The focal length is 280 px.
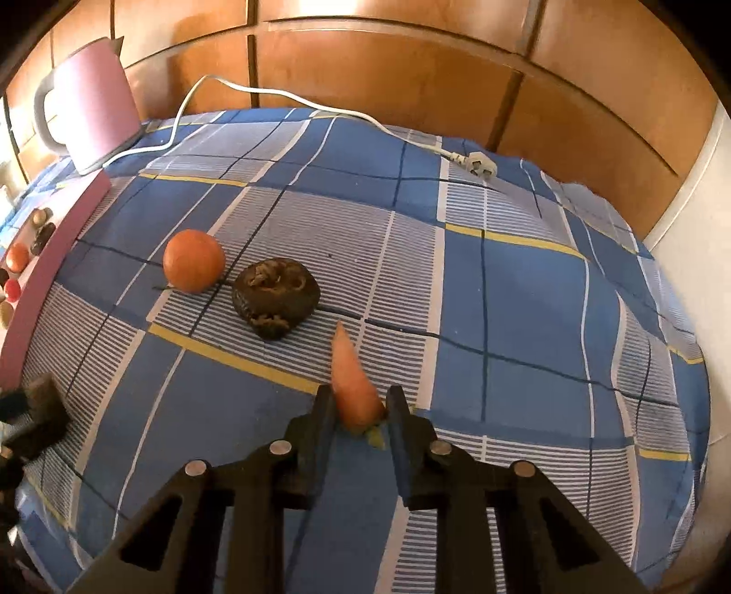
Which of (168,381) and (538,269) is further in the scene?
(538,269)

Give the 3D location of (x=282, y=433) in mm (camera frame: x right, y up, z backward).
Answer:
(-36, -53, -120)

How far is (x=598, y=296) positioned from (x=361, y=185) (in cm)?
22.6

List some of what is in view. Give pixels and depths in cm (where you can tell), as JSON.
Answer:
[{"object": "dark wrinkled fruit", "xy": [274, 297], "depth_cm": 13.4}, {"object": "carrot", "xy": [352, 379], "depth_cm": 12.6}, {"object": "checked blue cloth", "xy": [526, 297], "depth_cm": 18.3}, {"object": "pink kettle", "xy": [92, 101]}]

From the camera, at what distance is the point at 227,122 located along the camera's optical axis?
11.88 inches

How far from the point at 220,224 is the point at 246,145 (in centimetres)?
14.9

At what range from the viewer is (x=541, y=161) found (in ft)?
1.029

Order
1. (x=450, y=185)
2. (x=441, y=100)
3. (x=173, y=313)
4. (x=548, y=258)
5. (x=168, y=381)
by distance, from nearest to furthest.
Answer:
1. (x=168, y=381)
2. (x=173, y=313)
3. (x=548, y=258)
4. (x=450, y=185)
5. (x=441, y=100)

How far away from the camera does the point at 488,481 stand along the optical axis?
63 mm

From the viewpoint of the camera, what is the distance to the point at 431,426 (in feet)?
0.297

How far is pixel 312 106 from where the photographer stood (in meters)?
0.294

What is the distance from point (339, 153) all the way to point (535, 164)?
1.011ft

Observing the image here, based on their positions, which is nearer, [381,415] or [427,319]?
[381,415]

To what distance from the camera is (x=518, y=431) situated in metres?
0.130

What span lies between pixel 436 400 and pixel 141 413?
0.521 feet

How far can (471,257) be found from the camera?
19.7 cm

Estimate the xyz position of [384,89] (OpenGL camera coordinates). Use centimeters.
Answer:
(3.4, 32.2, -29.7)

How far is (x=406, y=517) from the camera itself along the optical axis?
0.103 metres
